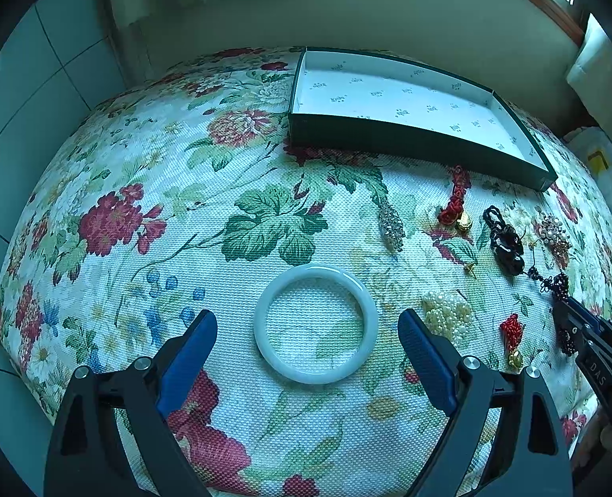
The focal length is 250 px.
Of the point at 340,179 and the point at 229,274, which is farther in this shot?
the point at 340,179

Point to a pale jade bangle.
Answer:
(265, 340)

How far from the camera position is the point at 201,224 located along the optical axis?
0.545 ft

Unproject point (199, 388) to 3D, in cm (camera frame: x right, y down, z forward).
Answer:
(-6.2, 8.2, 11.6)

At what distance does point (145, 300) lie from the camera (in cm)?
13.9

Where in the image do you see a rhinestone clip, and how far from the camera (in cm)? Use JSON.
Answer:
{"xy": [392, 225], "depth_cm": 15.8}

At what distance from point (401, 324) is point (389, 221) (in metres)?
0.08

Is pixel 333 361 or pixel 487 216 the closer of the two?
pixel 333 361

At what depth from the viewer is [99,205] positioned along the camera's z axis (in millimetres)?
176

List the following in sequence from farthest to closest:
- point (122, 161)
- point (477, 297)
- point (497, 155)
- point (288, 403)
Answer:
1. point (122, 161)
2. point (497, 155)
3. point (477, 297)
4. point (288, 403)

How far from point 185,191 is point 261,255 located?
9.1cm

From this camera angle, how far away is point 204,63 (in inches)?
14.48

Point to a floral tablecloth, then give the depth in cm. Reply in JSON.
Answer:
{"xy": [269, 189], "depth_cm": 18.1}

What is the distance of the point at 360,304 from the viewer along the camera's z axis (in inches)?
5.51

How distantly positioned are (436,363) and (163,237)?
18.4 cm

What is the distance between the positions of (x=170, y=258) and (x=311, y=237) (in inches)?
3.95

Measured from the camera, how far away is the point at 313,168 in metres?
0.19

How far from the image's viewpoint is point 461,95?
0.945 feet

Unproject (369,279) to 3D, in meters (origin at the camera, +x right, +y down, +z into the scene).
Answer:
(0.040, 0.020, 0.150)

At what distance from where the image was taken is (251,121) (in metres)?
0.22
